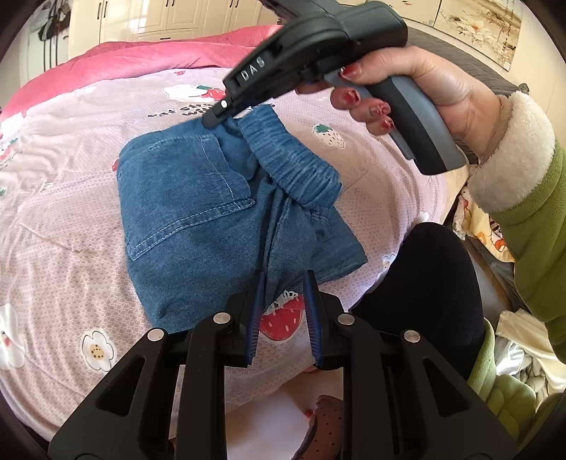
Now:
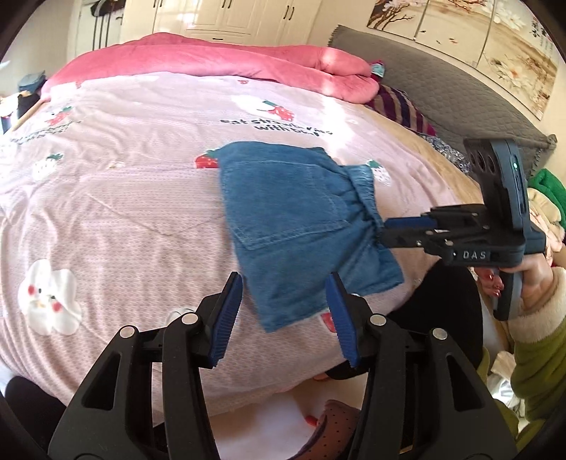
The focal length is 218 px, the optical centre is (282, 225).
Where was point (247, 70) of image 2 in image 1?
[184, 61]
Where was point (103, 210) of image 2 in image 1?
[31, 237]
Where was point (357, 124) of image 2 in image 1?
hidden
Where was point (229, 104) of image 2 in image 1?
[159, 98]
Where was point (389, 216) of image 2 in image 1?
[342, 182]
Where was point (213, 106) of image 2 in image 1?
[142, 103]
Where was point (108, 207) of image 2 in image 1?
[35, 232]
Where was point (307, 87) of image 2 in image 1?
hidden
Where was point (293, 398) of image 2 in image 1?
[287, 394]
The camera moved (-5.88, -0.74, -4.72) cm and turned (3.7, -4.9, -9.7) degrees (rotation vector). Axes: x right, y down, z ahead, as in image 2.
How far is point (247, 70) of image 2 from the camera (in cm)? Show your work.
Match in image 1: (184, 61)
Lens distortion: too large to triangulate
Estimated depth: about 61.8 cm
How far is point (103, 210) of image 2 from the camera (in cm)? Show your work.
Match in image 1: (31, 237)
Lens distortion: too large to triangulate
Estimated depth: about 17.7 cm
